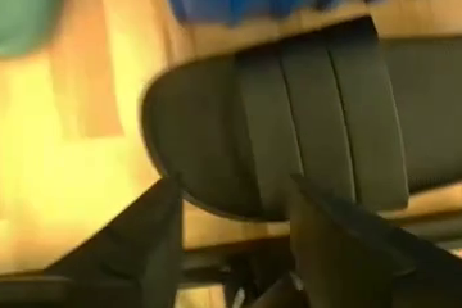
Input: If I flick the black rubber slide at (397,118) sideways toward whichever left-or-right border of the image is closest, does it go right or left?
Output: right
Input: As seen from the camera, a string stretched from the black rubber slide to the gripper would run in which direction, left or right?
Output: left
